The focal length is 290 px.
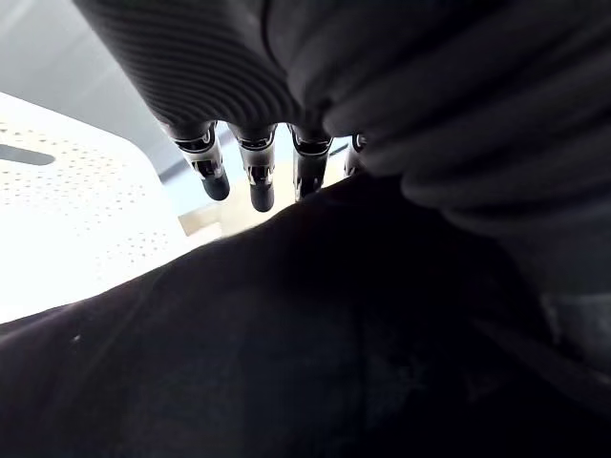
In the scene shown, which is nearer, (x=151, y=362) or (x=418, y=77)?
(x=418, y=77)

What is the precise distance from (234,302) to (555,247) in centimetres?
8.0

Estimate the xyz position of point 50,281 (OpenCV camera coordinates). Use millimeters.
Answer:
(-244, 41, 268)

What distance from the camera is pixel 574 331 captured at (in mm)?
68

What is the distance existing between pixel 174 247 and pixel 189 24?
0.289m

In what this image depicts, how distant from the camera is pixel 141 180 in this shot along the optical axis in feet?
1.000

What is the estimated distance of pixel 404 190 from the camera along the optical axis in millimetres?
75

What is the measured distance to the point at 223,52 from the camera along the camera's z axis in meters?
0.067

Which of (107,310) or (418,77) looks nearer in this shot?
(418,77)

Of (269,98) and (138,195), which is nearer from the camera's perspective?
(269,98)

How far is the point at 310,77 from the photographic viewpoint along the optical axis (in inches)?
2.58

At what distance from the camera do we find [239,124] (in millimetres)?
91

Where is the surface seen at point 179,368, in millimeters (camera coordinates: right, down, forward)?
(-37, 36, 80)

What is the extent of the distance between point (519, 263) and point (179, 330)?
9.1cm

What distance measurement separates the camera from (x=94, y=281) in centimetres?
30.2

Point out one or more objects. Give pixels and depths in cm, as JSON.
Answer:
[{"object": "white perforated laundry basket", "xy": [86, 210], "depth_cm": 30.5}]

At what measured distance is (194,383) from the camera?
0.254 feet
